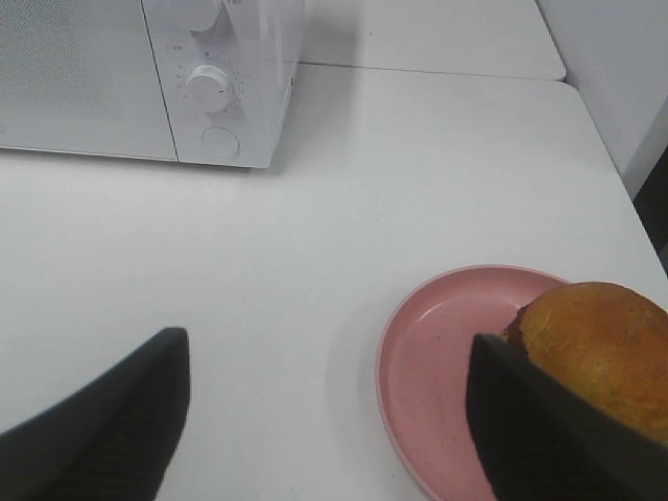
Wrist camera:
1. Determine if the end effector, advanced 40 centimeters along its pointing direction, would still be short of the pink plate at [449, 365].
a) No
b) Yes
a) No
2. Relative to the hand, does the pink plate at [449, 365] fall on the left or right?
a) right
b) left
a) right
